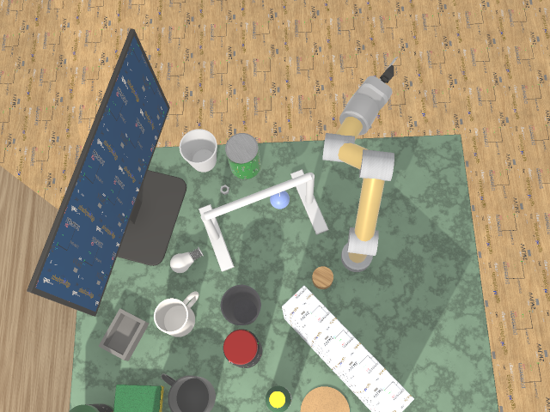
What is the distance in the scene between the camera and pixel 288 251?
4.390ft

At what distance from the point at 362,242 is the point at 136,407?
58.2 centimetres

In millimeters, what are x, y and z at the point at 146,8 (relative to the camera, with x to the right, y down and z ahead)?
(-575, -887, 2617)

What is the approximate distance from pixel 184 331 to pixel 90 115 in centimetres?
149.7

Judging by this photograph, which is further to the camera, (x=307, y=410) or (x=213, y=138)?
(x=213, y=138)

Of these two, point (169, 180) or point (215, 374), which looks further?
point (169, 180)

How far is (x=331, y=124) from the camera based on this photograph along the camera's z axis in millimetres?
2405

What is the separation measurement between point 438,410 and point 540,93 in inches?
65.71

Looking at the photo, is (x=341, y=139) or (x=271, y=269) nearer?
(x=341, y=139)

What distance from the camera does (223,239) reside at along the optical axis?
4.396 feet

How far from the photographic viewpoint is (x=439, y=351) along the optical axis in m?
1.26

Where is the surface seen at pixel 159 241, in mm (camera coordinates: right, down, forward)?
(-266, 82, 1347)

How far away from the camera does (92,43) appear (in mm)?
2572

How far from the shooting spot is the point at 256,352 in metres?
1.16

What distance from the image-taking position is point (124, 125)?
114.3cm

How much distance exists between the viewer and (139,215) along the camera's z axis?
1.37 meters

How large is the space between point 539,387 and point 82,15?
2406 millimetres
